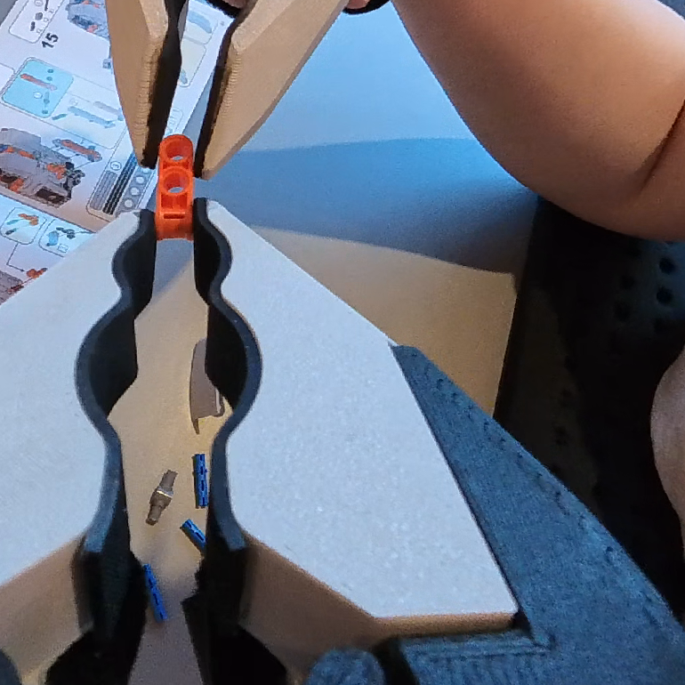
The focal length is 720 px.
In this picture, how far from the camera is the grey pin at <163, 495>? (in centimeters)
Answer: roughly 32.7 cm
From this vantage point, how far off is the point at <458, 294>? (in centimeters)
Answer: roughly 43.7 cm
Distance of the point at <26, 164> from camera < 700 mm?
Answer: yes
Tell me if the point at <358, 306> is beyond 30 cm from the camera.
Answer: yes
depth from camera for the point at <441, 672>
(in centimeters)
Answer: roughly 6.6 cm
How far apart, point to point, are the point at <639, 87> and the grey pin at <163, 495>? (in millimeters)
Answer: roughly 282 mm
